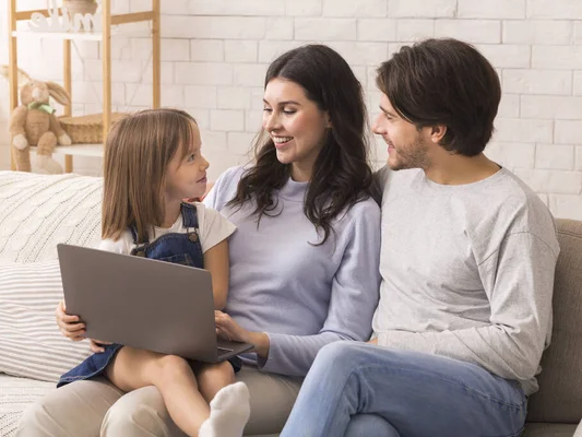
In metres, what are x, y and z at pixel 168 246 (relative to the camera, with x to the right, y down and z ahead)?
(-0.25, 0.06, 3.47)

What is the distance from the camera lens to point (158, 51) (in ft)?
21.9

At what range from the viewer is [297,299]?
141 inches

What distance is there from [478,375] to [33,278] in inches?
50.0

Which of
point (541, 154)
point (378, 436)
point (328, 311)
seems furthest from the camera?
point (541, 154)

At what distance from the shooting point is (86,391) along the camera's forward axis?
324 centimetres

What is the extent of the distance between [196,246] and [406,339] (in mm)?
550

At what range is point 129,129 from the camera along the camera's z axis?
3479 mm

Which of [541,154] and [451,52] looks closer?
[451,52]

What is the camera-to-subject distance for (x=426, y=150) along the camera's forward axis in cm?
339

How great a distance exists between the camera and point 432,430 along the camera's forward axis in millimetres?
3077

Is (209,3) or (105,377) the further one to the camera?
(209,3)

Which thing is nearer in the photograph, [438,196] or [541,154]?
[438,196]

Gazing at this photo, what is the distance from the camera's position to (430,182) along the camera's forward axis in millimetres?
3428

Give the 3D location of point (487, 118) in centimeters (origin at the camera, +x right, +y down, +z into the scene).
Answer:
(38, -20, 335)

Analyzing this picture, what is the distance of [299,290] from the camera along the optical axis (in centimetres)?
357

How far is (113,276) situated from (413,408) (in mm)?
587

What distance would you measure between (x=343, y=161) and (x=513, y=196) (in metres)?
0.60

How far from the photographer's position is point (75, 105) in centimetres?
709

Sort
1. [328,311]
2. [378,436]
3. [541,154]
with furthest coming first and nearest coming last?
[541,154] → [328,311] → [378,436]

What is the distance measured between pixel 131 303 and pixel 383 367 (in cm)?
48

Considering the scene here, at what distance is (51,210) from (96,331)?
95 centimetres

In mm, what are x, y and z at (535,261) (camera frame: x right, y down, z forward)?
(438, 77, 3067)
